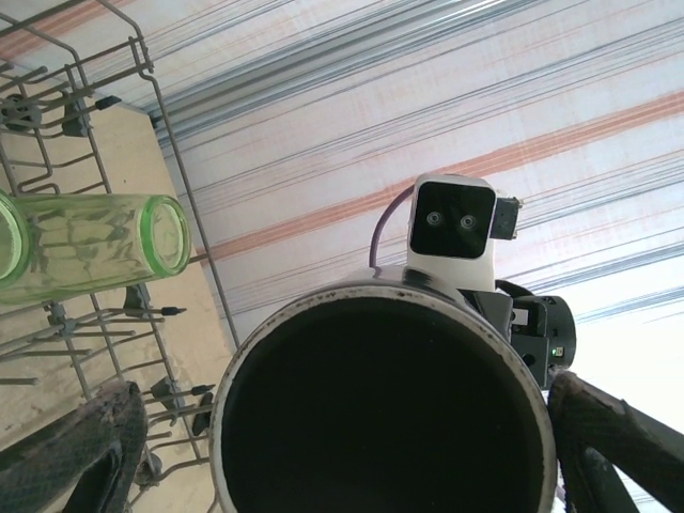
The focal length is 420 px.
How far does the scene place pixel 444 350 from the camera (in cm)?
9.3

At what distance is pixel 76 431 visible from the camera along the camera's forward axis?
71 mm

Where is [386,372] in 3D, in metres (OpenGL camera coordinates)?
(0.011, -0.028, -0.098)

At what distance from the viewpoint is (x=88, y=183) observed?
0.497m

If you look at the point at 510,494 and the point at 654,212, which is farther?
the point at 654,212

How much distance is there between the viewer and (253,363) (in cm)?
10.0

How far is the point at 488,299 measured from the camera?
0.682ft

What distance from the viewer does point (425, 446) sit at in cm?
10.0

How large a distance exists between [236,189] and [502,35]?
1.669 feet

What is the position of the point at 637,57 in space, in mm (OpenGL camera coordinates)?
(464, 304, -638)

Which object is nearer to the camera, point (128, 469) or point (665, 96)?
point (128, 469)

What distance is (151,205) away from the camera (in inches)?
11.21

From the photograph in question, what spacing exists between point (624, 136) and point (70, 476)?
80.6 cm

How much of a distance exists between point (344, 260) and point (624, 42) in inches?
21.97

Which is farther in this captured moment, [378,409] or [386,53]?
[386,53]

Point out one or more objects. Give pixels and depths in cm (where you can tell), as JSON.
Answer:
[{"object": "rack", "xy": [128, 64]}, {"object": "yellow-green cup", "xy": [96, 246], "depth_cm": 27.4}]

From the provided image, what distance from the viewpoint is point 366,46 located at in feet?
2.207

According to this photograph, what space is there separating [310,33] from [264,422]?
25.52 inches
